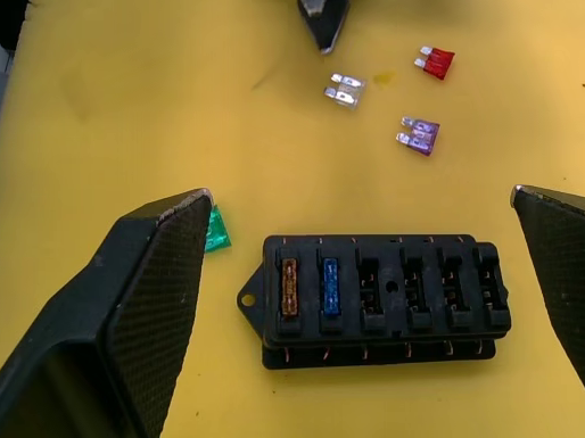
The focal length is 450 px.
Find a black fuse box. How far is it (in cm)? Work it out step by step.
Location: (373, 299)
Endpoints: (238, 302), (505, 300)
Size in the image = √((505 - 238)² + (302 - 300)²) = 267 px
Real size ≈ 10.1 cm
Depth = focal length × real size / size in the image = 450 × 10.1 / 267 = 17.0 cm
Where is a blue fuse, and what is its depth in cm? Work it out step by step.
Location: (330, 282)
Endpoints: (331, 258), (331, 315)
Size in the image = 315 - 258 = 57 px
Real size ≈ 2.0 cm
Depth = focal length × real size / size in the image = 450 × 2.0 / 57 = 15.8 cm
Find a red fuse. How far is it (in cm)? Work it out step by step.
Location: (290, 303)
Endpoints: (289, 258), (289, 316)
Size in the image = 316 - 258 = 58 px
Real size ≈ 2.0 cm
Depth = focal length × real size / size in the image = 450 × 2.0 / 58 = 15.5 cm
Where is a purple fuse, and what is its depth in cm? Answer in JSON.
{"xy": [421, 138], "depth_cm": 22.1}
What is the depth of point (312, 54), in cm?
23.2
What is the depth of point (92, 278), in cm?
6.4
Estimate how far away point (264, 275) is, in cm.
16.7
